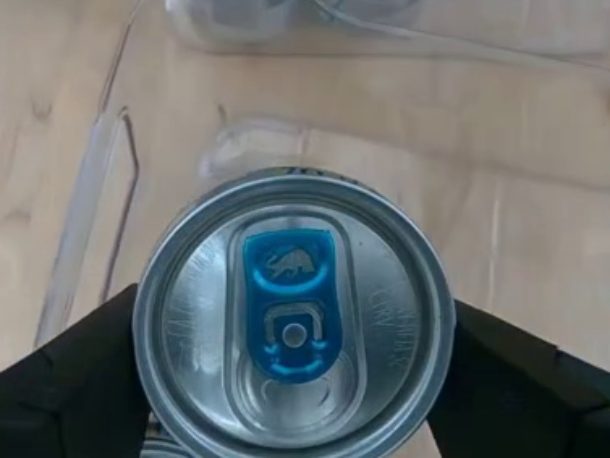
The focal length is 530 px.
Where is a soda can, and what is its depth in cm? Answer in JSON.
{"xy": [295, 324], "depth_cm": 8.2}
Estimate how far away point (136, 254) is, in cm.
23.8
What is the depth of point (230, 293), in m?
0.083
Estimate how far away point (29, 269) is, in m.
0.237
